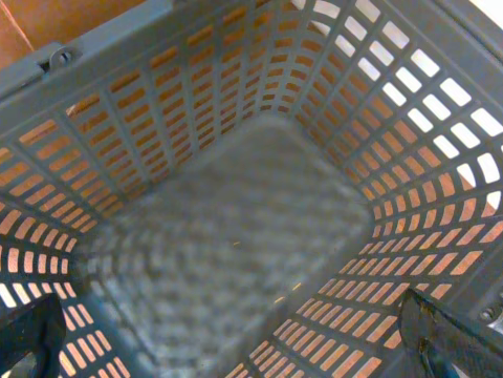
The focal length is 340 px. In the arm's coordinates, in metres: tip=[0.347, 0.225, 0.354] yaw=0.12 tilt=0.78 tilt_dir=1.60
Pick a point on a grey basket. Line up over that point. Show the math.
Grey basket: at (239, 166)
Going straight down, the gripper lands at: (207, 305)
Gap right in the image ≈ 0.037 m
Gap up in the image ≈ 0.182 m
Image right, in the arm's axes = (cos(yaw), sin(yaw)) = (cos(0.12), sin(0.12)) = (0.993, 0.120)
Image up, in the arm's axes = (-sin(yaw), cos(yaw)) = (-0.120, 0.993)
Move = gap right * image right + gap up * image up = 0.037 * (0.993, 0.120) + 0.182 * (-0.120, 0.993) = (0.015, 0.185) m
New position = tip + move = (0.347, 0.225) + (0.015, 0.185) = (0.362, 0.410) m
Length of the move = sqrt(0.015^2 + 0.185^2) = 0.186 m
Lined up before the move (within 0.02 m)? 0.186 >= 0.02, so no
